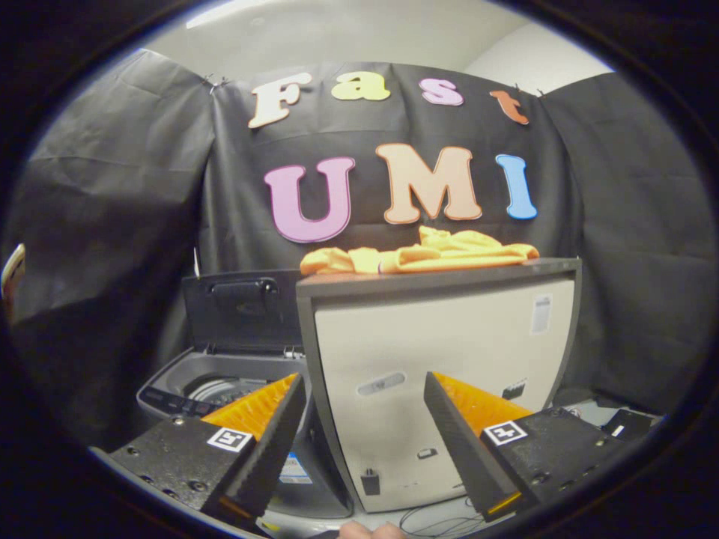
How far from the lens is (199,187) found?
0.650 metres

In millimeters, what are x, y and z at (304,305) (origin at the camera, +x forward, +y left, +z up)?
(190, 44, -33)

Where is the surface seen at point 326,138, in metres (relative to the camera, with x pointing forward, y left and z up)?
(0.701, 0.113, 0.501)

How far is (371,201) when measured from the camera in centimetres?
70.7

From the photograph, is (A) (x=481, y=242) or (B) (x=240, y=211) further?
(B) (x=240, y=211)

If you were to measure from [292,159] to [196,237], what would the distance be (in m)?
0.431

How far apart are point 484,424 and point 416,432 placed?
0.206 meters

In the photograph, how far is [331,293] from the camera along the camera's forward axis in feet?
0.611

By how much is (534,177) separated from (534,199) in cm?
11.2

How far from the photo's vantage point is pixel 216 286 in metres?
0.493

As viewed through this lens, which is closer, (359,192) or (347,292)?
(347,292)

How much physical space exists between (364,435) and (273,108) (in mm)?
1085

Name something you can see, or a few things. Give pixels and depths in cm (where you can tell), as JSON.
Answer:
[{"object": "tall cabinet", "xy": [443, 359], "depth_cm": 21.0}, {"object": "light floor", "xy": [391, 518]}, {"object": "washing machine", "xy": [219, 385], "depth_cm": 46.8}]

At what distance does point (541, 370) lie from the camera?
231 mm

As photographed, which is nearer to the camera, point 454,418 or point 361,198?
point 454,418

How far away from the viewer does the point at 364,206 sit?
27.98 inches

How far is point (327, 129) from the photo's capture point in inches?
27.58

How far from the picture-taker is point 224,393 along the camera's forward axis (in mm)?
456
